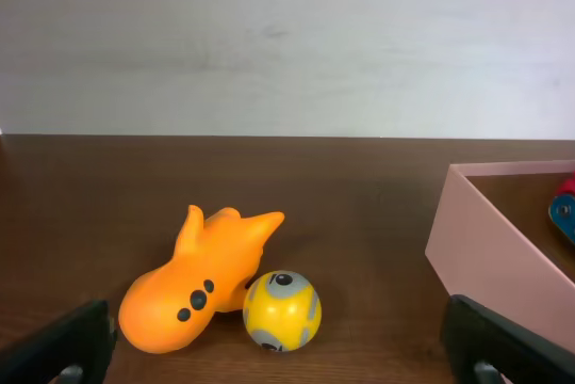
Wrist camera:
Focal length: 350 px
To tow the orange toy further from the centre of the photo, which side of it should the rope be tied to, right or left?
left
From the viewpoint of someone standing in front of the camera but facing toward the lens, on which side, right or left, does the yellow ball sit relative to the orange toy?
left
